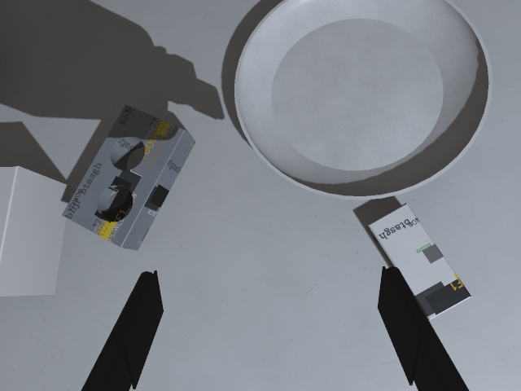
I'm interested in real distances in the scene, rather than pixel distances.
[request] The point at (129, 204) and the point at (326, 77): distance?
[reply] Around 16.0 cm
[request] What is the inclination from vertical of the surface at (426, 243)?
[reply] Around 90°
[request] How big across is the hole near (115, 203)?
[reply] Around 2.5 cm
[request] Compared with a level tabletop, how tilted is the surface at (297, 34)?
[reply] Around 24°
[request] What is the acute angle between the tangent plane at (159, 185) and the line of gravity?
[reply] Around 1°
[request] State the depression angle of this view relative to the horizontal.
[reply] Around 74°
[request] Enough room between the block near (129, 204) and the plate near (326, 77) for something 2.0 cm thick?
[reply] Yes
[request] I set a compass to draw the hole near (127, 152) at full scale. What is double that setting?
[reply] Around 2.5 cm
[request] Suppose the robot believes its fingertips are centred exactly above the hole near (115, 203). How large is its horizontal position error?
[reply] Around 12.5 cm
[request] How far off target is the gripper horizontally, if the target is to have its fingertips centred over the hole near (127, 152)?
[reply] Around 13.9 cm
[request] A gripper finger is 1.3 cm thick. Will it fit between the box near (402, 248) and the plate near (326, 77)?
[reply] No
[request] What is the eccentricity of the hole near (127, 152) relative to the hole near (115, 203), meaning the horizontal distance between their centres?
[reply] Around 3.5 cm
